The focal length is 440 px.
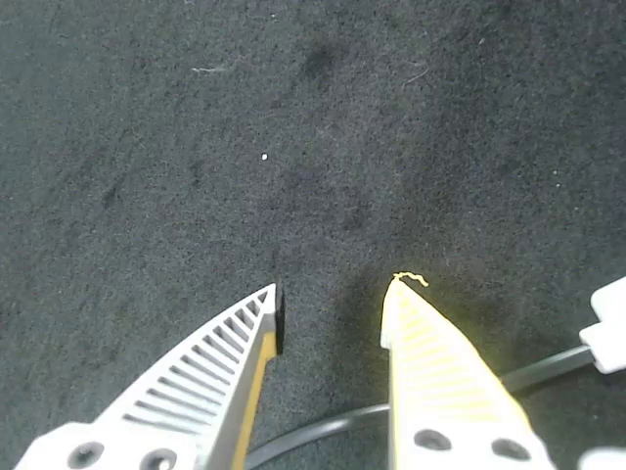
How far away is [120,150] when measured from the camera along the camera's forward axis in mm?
184

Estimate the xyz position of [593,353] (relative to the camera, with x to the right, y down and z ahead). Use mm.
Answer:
(81, 35, 124)

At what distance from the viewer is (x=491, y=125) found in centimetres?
14.6

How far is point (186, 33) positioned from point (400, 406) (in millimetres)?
168

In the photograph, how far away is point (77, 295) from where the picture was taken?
0.176 m

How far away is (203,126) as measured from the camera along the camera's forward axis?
0.175 meters

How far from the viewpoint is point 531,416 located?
0.420 feet

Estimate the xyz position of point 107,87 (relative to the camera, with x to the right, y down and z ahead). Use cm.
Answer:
(-8.4, -6.1, 19.2)

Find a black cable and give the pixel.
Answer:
[324,430]

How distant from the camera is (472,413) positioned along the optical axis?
0.079m

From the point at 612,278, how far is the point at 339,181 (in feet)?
0.286

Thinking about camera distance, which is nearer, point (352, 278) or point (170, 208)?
point (352, 278)

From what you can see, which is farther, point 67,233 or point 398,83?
point 67,233

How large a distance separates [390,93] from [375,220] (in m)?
0.046

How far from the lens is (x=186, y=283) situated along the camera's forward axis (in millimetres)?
164

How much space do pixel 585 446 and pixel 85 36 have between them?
0.242m

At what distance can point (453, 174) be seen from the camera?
0.147 meters

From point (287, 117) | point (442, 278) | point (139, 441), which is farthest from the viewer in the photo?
point (287, 117)
